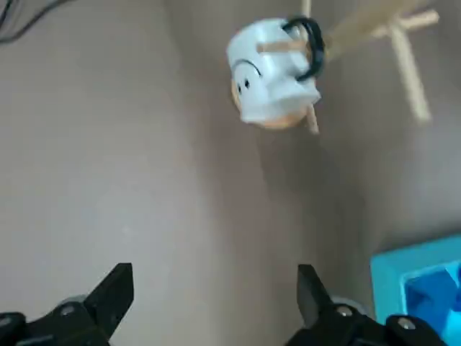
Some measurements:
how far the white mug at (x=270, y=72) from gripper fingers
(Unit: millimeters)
209
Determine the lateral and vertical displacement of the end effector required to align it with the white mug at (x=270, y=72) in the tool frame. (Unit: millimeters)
45 right and 140 up
